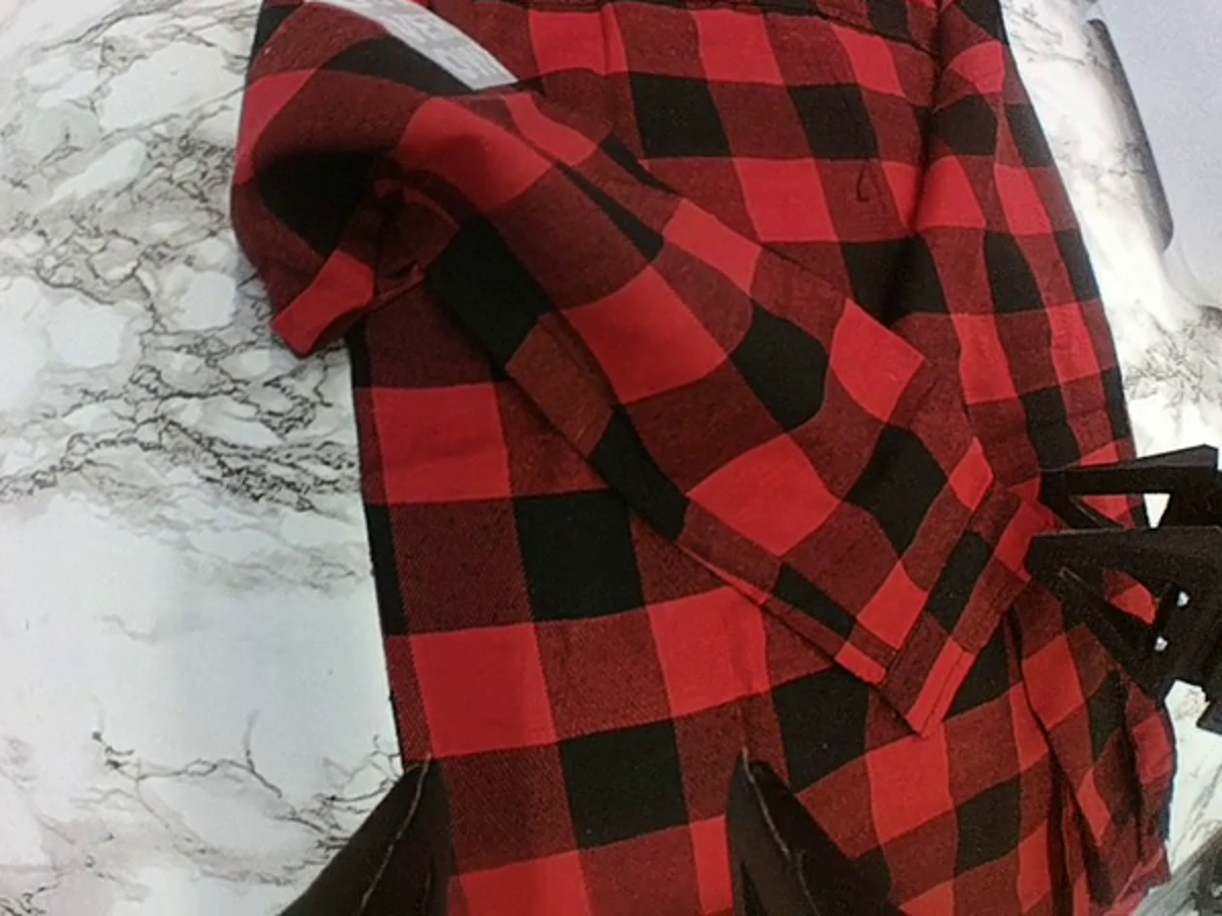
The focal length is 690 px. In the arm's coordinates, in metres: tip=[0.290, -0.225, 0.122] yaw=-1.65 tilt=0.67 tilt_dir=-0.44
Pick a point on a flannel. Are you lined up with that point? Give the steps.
Flannel: pixel (717, 309)
Going straight down, the gripper lands at: (491, 682)
Error right in the picture ≈ 0.058 m
Error up in the picture ≈ 0.106 m
Picture right, in the arm's axes = (cos(yaw), sin(yaw)) = (cos(-1.65), sin(-1.65)) = (-0.079, -0.997)
Picture up, in the arm's axes = (-sin(yaw), cos(yaw)) = (0.997, -0.079)
Move = error right × picture right + error up × picture up = 0.058 × (-0.079, -0.997) + 0.106 × (0.997, -0.079) = (0.101, -0.066) m
New position = tip + move = (0.290, -0.225) + (0.101, -0.066) = (0.391, -0.291) m
Distance to move = √(0.101² + (-0.066)²) = 0.121 m
Lined up (within 0.02 m)? 0.121 ≥ 0.02, so no
